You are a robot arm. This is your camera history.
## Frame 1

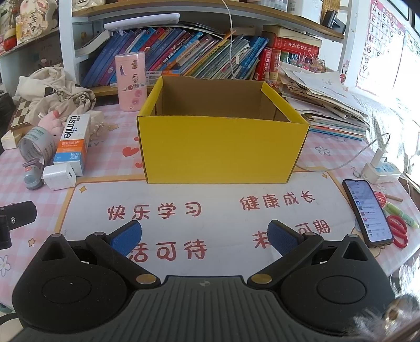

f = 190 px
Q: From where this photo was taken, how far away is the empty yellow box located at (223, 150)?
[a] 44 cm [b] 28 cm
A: b
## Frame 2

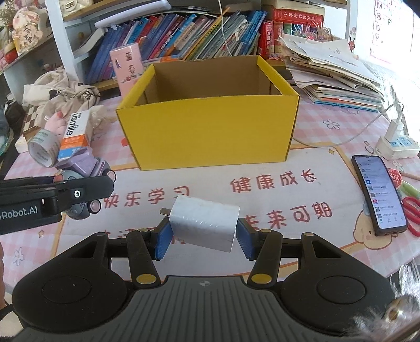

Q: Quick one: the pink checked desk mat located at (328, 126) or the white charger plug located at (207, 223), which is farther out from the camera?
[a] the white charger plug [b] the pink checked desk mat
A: b
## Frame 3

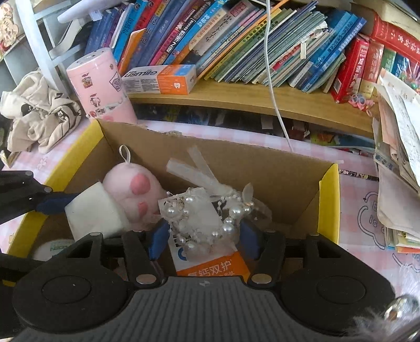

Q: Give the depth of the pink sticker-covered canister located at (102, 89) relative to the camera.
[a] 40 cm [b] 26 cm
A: b
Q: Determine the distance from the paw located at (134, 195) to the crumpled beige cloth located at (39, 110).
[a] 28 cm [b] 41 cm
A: b
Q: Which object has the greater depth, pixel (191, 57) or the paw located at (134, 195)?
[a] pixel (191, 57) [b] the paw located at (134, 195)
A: a
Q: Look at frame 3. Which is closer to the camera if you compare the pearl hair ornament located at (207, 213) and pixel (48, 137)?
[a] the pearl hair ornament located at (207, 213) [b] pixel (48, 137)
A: a
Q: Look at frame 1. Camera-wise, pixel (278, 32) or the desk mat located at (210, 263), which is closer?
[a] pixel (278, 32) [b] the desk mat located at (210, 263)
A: b
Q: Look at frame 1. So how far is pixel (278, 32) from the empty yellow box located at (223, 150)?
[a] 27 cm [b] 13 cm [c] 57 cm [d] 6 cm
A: c
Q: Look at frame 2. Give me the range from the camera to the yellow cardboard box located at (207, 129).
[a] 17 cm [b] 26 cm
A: b
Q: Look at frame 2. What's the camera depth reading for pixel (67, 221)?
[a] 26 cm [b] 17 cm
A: a
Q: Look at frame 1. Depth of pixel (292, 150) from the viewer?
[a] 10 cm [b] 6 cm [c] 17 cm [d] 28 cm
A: d
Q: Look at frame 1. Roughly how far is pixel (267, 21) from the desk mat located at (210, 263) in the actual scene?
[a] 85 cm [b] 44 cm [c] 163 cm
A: a
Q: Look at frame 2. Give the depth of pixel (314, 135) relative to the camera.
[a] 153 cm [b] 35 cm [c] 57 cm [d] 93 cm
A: b
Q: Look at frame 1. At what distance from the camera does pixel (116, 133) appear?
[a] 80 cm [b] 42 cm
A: b
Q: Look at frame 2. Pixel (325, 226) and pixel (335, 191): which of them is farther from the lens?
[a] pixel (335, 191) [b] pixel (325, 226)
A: a
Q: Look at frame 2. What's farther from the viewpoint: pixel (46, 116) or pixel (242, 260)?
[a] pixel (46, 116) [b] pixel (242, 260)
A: a
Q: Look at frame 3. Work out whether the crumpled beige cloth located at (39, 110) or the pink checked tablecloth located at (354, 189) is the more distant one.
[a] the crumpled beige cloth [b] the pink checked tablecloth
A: a
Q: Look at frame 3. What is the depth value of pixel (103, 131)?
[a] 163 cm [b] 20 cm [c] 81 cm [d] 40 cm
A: b
